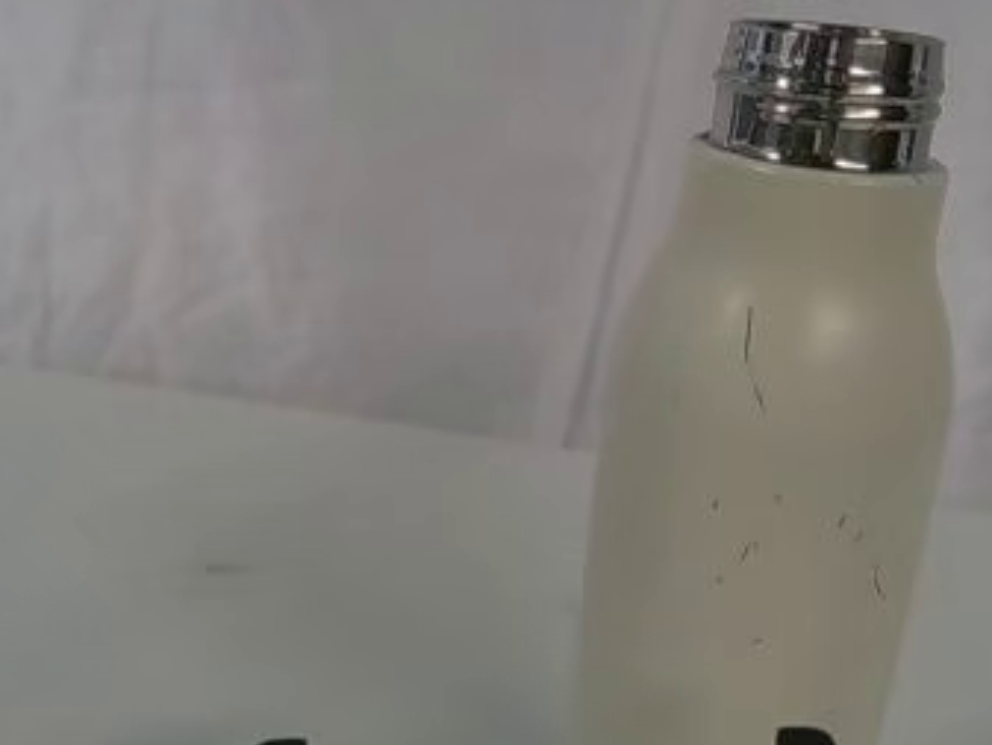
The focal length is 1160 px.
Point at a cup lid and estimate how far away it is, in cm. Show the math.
Position in the image: (831, 98)
Edge pixels: (718, 85), (938, 105)
Size in pixels = √((938 - 718)² + (105 - 85)²) = 221 px
Actual size ≈ 3.7 cm
Distance from the camera = focal length × actual size / size in pixels = 1160 × 3.7 / 221 = 19.4 cm
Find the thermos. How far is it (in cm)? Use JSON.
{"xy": [755, 587], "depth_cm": 20.8}
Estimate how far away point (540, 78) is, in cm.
58.3
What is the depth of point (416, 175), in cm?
61.4
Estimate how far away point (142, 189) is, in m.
0.65
